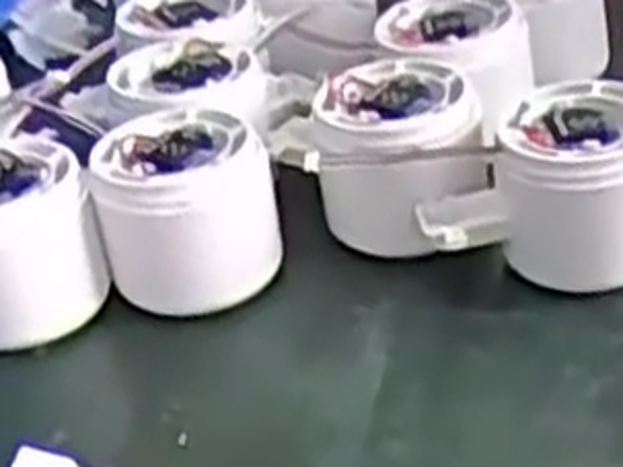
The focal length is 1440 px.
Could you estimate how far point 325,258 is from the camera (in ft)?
1.642

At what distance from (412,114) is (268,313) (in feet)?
0.269

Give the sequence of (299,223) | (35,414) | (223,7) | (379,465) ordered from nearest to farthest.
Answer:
(379,465), (35,414), (299,223), (223,7)

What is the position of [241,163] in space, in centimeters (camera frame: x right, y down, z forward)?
(-2.2, -2.3, 47.1)

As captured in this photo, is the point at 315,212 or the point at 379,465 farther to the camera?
the point at 315,212

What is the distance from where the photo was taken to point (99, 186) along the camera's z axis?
46.9cm

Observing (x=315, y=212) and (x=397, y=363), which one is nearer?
(x=397, y=363)

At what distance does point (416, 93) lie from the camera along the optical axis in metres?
0.491

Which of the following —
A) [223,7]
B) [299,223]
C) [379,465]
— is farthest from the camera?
[223,7]

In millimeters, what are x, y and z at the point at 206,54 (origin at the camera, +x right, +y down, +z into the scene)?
(-38, -65, 536)

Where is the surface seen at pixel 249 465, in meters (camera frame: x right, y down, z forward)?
(-0.018, 0.067, 0.417)

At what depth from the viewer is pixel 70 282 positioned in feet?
1.551

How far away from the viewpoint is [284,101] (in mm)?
566

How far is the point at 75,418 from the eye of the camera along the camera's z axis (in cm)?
45.1

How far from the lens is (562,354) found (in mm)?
439

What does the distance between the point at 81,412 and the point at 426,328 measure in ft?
0.362

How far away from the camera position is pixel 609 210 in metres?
0.447

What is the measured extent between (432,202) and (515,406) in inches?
3.37

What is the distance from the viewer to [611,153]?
0.442 metres

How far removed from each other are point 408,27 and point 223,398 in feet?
0.557

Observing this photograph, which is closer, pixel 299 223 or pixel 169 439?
pixel 169 439

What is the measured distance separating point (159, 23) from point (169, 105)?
0.070 m

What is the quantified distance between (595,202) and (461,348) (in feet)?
0.203
